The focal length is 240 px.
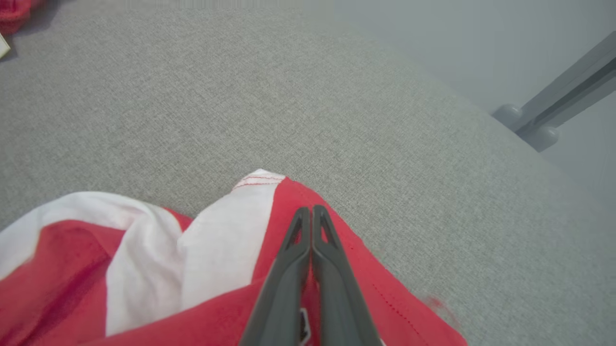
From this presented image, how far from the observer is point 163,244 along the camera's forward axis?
0.109 m

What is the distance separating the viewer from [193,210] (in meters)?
0.136

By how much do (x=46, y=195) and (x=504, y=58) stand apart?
59.2 centimetres

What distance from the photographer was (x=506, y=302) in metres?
0.137

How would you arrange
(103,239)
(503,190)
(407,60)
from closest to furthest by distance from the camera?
(103,239)
(503,190)
(407,60)

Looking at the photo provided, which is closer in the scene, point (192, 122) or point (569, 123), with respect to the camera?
point (192, 122)

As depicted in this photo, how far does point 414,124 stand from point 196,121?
163 mm

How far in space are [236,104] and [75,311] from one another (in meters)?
0.145

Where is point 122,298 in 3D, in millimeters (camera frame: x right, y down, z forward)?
(-76, 44, 96)

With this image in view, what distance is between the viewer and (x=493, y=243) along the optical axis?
0.499 feet

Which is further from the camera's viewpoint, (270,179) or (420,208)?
(420,208)

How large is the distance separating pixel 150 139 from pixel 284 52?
0.130 m

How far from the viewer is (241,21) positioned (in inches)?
8.50

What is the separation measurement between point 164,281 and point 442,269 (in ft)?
0.484

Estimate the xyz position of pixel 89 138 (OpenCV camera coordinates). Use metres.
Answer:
(-0.139, -0.033, 0.149)

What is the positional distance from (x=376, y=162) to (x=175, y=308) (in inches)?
5.57

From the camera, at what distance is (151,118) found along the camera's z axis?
6.24 inches

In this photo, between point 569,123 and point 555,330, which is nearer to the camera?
point 555,330

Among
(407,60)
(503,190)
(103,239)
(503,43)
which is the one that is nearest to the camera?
(103,239)

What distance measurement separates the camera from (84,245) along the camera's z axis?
104mm

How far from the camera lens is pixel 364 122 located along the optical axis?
0.593 feet

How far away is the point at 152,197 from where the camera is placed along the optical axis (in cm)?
13.7

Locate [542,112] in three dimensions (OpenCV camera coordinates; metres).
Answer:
(0.417, -0.138, 0.406)
